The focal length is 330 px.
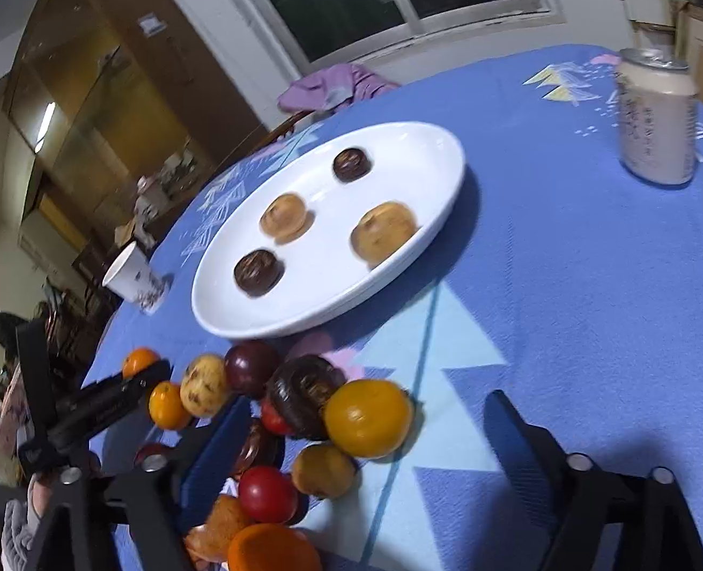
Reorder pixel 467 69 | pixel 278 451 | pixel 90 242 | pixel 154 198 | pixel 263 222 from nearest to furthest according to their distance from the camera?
pixel 278 451 → pixel 263 222 → pixel 467 69 → pixel 154 198 → pixel 90 242

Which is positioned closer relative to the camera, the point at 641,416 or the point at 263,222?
the point at 641,416

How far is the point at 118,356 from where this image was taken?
0.37 meters

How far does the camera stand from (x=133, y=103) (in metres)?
1.00

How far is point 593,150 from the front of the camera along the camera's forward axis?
7.85 inches

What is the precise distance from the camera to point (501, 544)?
0.09 meters

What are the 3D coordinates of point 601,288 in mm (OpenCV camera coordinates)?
(129, -1, 135)

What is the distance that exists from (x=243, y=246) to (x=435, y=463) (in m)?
0.28

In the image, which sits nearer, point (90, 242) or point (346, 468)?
point (346, 468)

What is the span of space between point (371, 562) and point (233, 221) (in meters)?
0.33

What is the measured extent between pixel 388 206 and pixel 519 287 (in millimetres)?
90

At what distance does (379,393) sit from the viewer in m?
0.13

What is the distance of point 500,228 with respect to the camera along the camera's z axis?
0.20 metres

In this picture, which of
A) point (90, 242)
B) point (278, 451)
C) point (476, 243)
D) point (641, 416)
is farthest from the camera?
point (90, 242)

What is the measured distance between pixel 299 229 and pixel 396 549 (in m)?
0.26

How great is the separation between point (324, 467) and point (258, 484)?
0.04 meters

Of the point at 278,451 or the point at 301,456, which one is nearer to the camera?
the point at 301,456

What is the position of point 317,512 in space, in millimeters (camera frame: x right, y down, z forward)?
(-18, 111, 134)

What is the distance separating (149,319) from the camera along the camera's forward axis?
390 millimetres

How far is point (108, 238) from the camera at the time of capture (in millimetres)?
1637

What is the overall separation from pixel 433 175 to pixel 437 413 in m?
0.18

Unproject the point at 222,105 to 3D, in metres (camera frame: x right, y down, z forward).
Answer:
(-0.560, -0.775, 1.189)

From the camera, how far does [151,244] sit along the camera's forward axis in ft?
4.38
